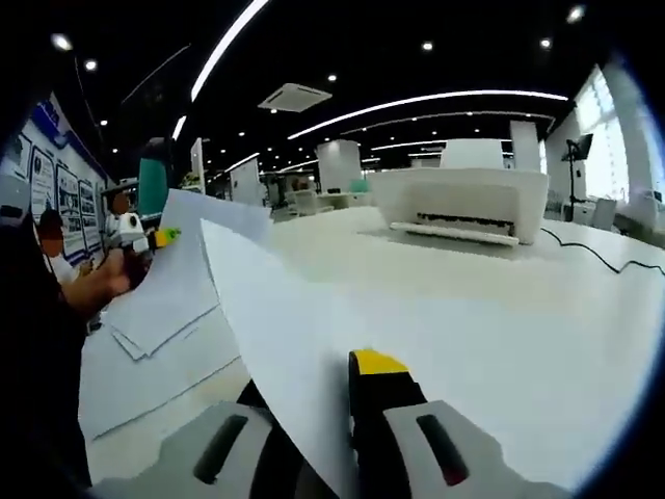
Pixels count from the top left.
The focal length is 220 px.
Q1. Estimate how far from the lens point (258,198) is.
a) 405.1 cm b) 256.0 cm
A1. b)

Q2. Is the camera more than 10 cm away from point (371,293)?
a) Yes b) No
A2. a)

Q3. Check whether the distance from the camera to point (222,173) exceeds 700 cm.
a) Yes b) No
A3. b)

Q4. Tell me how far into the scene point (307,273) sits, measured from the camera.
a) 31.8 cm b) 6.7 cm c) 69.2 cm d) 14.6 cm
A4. a)

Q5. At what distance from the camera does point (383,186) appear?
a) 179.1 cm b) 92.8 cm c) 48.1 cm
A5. c)

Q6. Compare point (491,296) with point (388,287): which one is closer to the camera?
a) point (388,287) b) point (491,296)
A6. b)

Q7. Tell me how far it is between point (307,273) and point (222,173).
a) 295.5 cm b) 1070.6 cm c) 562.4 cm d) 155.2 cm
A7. c)

